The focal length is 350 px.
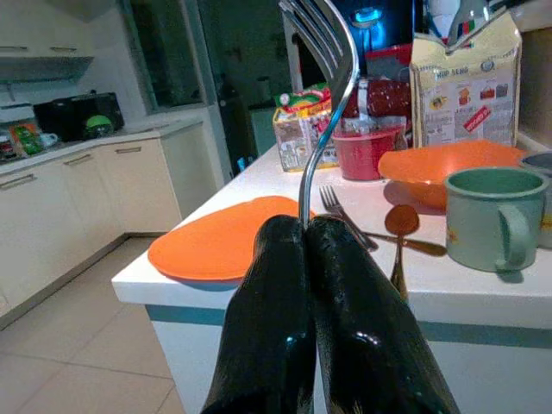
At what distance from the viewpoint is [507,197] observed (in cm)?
28.3

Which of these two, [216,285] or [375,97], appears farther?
[375,97]

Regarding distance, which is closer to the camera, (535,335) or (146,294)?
(535,335)

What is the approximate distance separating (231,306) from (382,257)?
13.30 inches

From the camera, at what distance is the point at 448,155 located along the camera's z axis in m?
0.546

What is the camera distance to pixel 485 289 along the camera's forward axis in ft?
1.000

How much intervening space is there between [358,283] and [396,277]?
297mm

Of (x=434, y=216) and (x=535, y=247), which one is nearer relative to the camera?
(x=535, y=247)

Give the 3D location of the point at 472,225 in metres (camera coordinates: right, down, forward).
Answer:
(0.172, 0.019, 0.307)

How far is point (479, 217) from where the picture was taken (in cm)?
30.0

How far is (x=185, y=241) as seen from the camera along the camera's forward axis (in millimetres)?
491

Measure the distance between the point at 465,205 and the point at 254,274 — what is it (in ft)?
0.954

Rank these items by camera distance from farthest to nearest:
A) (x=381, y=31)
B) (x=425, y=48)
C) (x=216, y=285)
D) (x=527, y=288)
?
1. (x=381, y=31)
2. (x=425, y=48)
3. (x=216, y=285)
4. (x=527, y=288)

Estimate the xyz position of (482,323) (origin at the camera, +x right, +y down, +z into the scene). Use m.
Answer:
(0.183, 0.106, 0.310)

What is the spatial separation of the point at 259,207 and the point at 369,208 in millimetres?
171

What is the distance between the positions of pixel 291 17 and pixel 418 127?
53.8 centimetres

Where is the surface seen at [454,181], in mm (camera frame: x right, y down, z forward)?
(181, -22, 354)

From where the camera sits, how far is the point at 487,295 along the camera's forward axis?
0.986 feet

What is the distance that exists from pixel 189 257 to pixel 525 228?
35.3 cm

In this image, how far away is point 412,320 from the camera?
0.063m

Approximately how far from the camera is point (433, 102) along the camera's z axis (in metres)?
0.563

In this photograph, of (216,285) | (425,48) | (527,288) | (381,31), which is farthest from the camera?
(381,31)

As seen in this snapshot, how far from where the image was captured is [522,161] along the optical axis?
1.195ft
